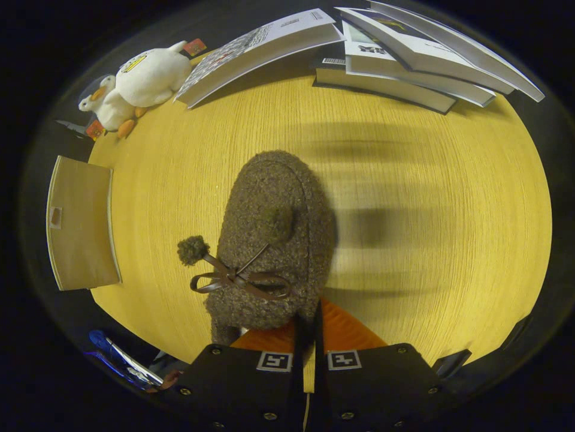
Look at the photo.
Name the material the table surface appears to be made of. Light-coloured wood
the fuzzy brown shoe at [274, 240] vs the surface at [460, 183], which is further away surface at [460, 183]
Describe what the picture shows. A gripper with orange fingers is at a fuzzy brown slipper-like item with a bow on a wooden table, with books and white duck or goose plush toys near the far edge.
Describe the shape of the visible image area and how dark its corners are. Round fisheye view with black corners
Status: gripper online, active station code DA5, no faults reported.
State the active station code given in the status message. DA5
